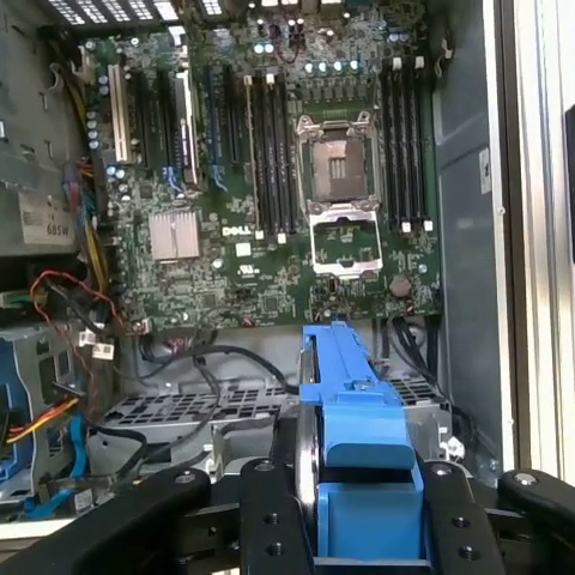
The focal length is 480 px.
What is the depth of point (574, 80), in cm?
46.4
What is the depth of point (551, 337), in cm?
48.7
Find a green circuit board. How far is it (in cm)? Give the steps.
Location: (278, 179)
Edge pixels: (107, 180), (432, 156)
Span in the image = sqrt((432 - 107)^2 + (180 - 156)^2) = 326 px
True span ≈ 30.5 cm
Distance from the camera = focal length * true span / span in the image = 480 * 30.5 / 326 = 44.9 cm
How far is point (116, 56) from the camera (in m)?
0.436
